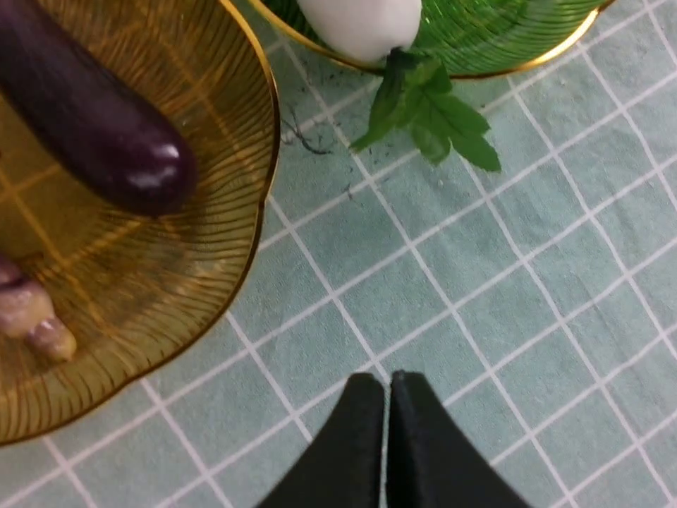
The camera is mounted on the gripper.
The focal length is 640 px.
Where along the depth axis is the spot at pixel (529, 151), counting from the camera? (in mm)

337

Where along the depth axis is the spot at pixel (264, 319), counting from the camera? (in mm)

310

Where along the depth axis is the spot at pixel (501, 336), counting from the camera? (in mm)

328

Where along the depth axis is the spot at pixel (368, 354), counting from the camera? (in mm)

317

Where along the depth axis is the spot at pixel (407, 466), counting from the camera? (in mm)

88

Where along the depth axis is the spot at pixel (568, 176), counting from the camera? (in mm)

340

